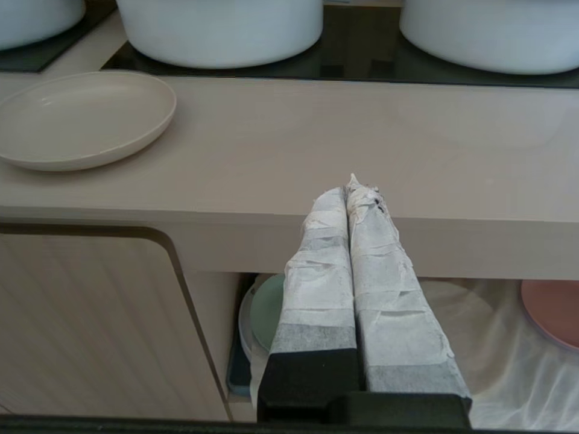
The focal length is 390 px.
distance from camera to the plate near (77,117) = 473 millimeters
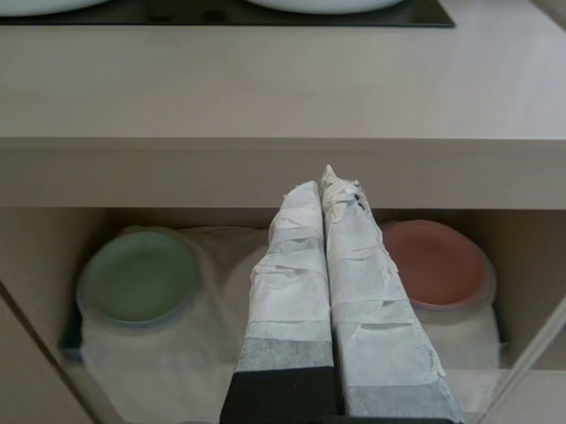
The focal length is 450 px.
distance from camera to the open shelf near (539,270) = 693 millimeters
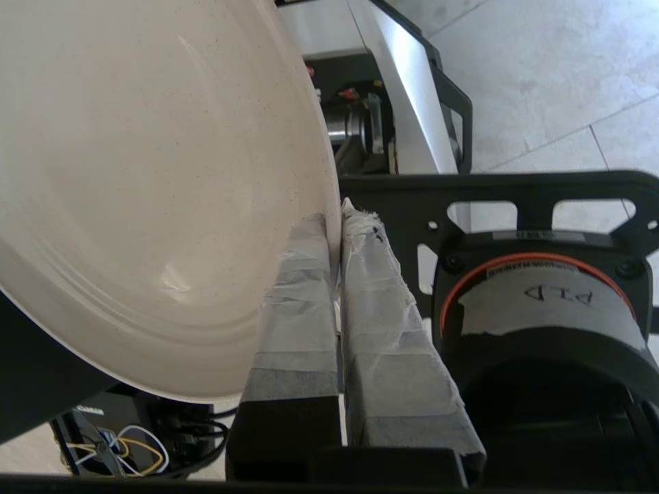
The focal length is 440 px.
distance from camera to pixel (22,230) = 200 millimeters
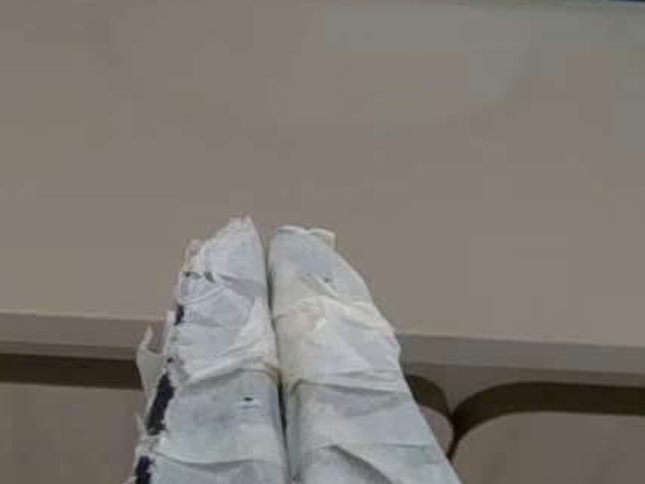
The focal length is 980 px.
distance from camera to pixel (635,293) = 400 millimeters
